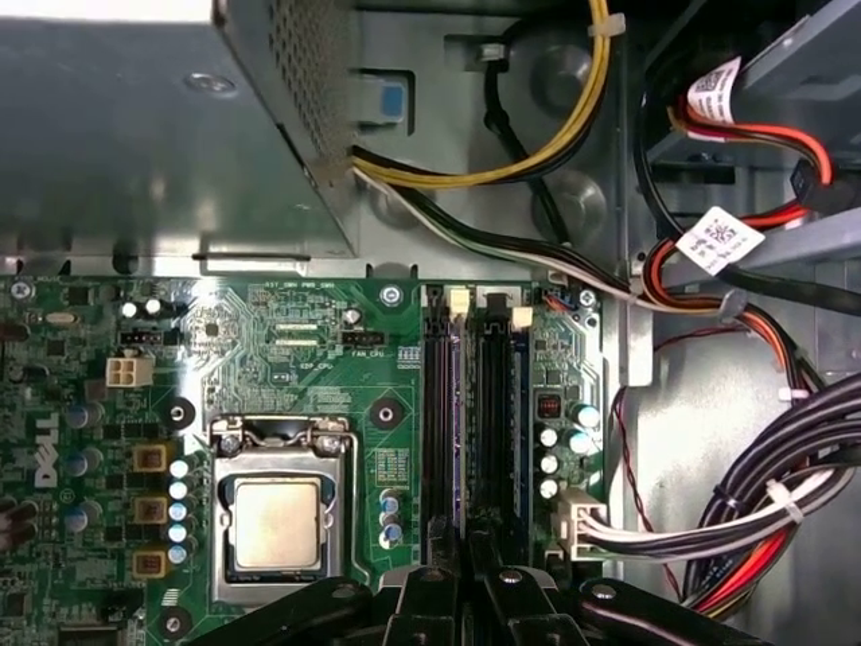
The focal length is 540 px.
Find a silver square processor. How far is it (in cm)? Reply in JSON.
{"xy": [276, 510], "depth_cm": 18.7}
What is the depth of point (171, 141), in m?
0.088
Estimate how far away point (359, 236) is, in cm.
20.7
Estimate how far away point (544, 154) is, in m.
0.155
